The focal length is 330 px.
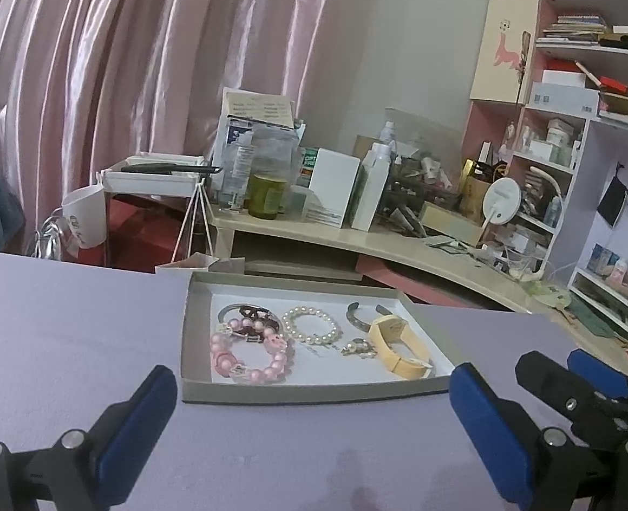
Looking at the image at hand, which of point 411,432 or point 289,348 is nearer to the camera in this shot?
point 411,432

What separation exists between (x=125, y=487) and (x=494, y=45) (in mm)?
1534

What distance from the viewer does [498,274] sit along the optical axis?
875 mm

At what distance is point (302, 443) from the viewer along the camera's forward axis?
22.7 centimetres

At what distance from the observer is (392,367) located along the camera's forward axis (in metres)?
0.335

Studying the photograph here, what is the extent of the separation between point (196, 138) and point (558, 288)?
47.14 inches

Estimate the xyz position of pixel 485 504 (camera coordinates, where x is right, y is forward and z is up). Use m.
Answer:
(0.141, 0.186, -0.199)

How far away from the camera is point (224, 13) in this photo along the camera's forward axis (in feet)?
2.711

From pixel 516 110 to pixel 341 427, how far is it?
1243mm

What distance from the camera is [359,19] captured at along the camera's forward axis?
945 millimetres

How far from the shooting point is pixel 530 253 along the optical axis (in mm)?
956

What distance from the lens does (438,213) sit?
3.330 feet

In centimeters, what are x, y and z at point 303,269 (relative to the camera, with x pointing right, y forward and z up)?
(-2.4, 80.8, -3.4)

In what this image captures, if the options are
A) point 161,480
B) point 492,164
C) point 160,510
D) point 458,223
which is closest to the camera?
point 160,510

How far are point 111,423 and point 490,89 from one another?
142.1cm

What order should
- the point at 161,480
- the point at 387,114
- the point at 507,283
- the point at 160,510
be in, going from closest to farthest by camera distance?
the point at 160,510 < the point at 161,480 < the point at 507,283 < the point at 387,114

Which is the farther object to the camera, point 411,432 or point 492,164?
point 492,164

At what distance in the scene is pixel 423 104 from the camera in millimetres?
1137

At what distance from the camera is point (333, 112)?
42.08 inches

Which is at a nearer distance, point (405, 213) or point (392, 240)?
point (392, 240)

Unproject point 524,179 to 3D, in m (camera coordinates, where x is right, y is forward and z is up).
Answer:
(0.768, 1.021, 0.292)

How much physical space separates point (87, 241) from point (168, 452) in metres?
0.521

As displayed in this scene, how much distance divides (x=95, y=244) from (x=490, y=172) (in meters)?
1.247
